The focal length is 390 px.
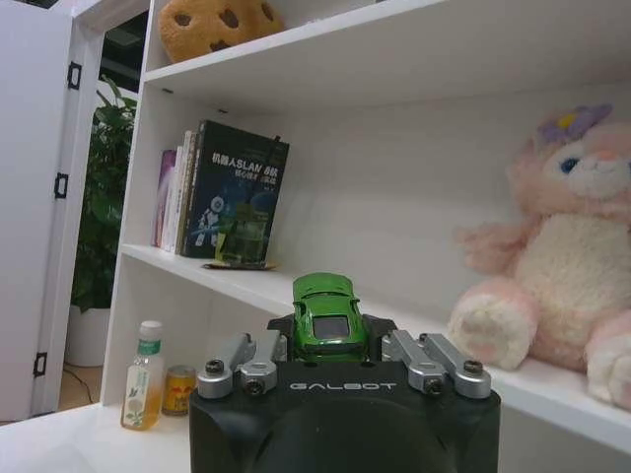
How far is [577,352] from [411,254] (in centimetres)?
29.4

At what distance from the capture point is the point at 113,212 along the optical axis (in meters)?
2.325

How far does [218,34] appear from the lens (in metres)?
0.712

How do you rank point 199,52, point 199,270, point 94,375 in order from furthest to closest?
point 94,375
point 199,52
point 199,270

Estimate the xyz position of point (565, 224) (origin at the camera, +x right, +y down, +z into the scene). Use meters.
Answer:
(0.251, -0.015, 0.377)

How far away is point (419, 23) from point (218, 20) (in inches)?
18.38

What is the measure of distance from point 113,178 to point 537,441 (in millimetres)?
2640

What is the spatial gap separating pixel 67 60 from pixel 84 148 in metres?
0.416

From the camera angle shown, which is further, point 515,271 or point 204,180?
point 204,180

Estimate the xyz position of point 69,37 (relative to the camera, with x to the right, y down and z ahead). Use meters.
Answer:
(-1.162, -0.977, 1.852)

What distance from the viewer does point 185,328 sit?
0.920 meters

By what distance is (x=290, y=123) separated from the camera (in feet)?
2.696

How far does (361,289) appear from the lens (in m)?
0.655

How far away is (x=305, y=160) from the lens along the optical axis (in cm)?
78.7

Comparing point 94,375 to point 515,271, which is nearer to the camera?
point 515,271

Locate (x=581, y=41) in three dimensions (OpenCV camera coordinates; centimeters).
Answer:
(27.2, -19.9, 38.5)

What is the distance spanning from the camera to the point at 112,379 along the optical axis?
0.807 m

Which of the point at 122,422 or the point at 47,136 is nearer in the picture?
the point at 122,422

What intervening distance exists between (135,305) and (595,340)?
2.598ft

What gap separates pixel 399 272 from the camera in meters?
0.628

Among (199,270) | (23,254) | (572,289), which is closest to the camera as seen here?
(572,289)

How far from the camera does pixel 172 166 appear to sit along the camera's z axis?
0.790 meters

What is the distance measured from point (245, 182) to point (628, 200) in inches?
23.71
